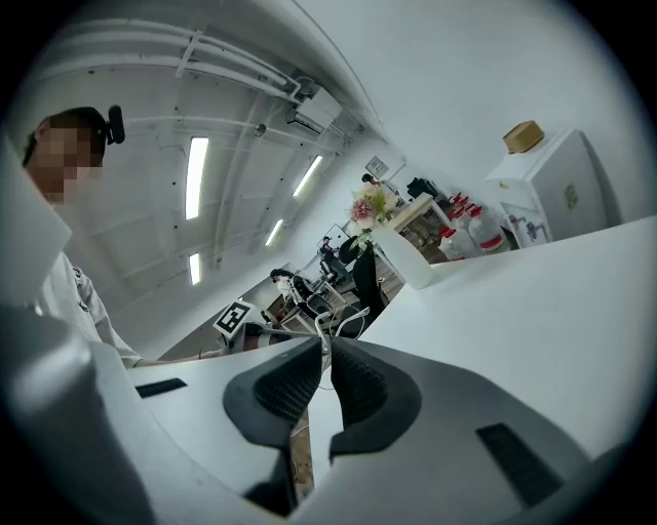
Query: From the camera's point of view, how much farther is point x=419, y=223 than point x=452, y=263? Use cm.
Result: 224 cm
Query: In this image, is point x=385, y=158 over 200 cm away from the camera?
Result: Yes
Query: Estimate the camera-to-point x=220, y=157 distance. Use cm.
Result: 219 cm
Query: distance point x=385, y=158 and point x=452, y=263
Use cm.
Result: 481 cm
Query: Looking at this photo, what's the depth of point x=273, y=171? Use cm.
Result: 349 cm
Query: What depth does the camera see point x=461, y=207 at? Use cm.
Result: 120 cm
